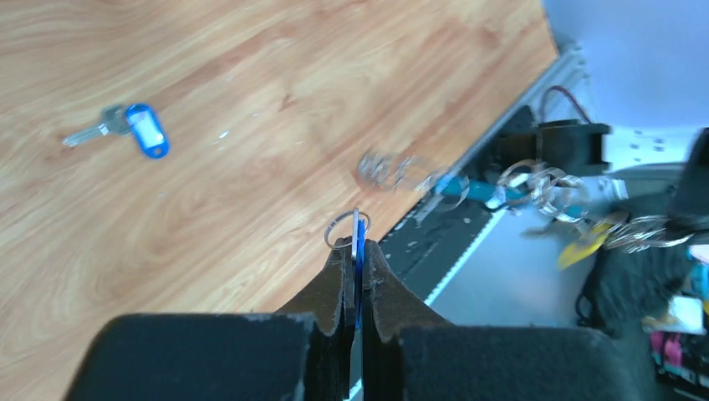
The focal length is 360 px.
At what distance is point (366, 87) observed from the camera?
438mm

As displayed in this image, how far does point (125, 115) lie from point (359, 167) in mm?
242

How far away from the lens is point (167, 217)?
0.330 metres

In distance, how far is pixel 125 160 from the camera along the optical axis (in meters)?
0.308

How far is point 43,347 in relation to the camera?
0.943 feet

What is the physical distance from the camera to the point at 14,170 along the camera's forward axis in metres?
0.271

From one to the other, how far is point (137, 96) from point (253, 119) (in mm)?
102

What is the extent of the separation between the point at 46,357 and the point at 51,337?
0.055ft

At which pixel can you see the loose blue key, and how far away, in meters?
(143, 130), 0.309 meters

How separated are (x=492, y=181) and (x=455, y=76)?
17.0 centimetres

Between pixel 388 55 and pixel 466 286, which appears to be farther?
pixel 466 286

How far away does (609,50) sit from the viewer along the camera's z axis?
2.151 ft

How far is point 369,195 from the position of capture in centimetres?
45.1

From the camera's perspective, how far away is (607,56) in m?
0.664

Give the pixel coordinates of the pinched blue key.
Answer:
(361, 230)

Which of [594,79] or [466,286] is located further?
[594,79]

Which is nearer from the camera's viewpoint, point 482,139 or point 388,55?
point 388,55

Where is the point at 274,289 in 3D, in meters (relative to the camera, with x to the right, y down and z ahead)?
(-0.094, 0.093, 0.392)

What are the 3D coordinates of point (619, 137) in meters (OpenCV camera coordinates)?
(0.324, -0.084, 0.448)
